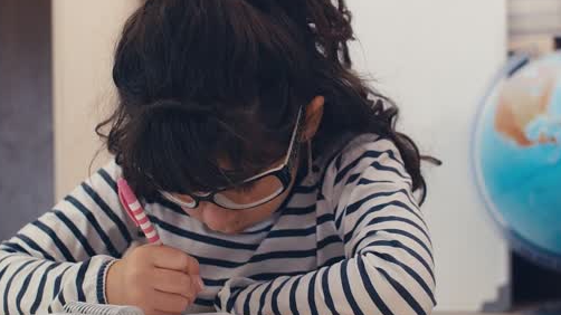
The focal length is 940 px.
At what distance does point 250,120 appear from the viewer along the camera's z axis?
68 cm

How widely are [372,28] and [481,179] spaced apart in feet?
1.48

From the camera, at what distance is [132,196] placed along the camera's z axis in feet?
2.39

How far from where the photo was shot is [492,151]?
2.11 metres

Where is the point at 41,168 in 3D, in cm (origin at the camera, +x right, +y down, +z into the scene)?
(-43, 2, 167)

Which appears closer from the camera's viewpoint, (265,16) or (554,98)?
(265,16)

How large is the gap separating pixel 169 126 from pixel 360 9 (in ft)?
5.56

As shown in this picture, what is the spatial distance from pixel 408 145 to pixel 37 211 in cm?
96

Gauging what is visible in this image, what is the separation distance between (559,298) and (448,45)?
2.72ft

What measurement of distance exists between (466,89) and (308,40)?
158 centimetres

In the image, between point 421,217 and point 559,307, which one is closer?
point 421,217

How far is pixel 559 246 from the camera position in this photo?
2078mm

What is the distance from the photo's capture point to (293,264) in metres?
0.86

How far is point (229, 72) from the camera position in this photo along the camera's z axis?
68 cm

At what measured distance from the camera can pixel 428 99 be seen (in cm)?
229

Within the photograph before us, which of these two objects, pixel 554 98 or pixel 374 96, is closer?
pixel 374 96

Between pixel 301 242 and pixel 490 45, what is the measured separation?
61.1 inches

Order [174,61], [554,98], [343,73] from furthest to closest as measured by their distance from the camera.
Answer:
1. [554,98]
2. [343,73]
3. [174,61]

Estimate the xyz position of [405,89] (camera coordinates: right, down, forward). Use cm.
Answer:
(30, -16, 229)

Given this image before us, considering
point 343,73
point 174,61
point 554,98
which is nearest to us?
point 174,61

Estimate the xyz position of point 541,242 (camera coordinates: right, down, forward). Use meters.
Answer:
(0.58, 0.19, 2.10)

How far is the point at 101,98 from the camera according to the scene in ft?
3.24

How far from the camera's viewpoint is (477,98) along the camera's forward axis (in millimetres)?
2283
